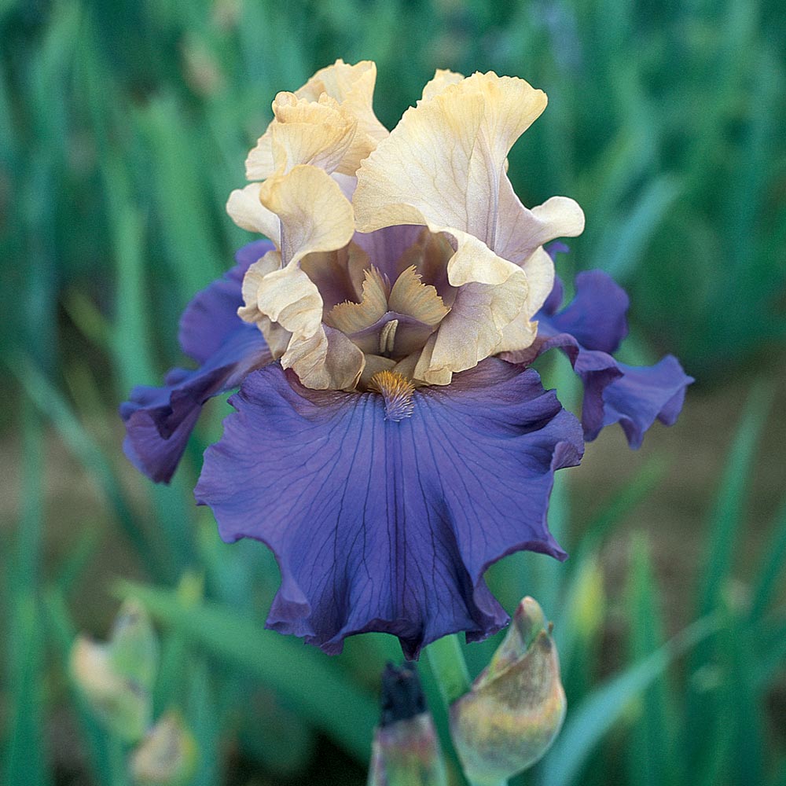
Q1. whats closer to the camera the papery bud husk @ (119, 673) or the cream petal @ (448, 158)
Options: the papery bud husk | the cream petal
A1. the cream petal

